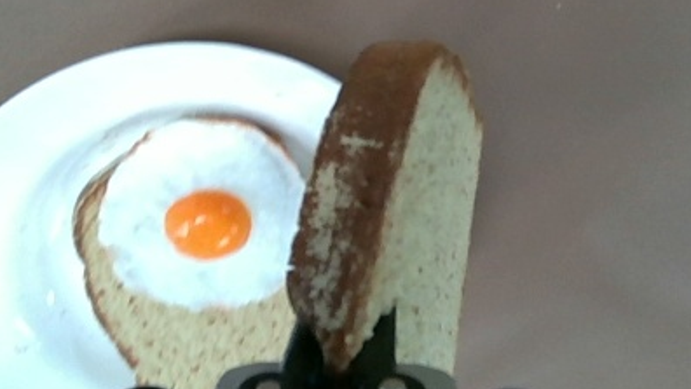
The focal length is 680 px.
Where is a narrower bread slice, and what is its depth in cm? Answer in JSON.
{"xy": [384, 220], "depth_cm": 12.7}
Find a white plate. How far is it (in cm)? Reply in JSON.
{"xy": [13, 339], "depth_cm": 29.6}
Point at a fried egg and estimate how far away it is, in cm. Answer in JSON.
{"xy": [199, 208], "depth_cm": 28.2}
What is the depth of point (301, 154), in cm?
30.2
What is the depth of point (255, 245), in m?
0.291
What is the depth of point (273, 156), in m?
0.290
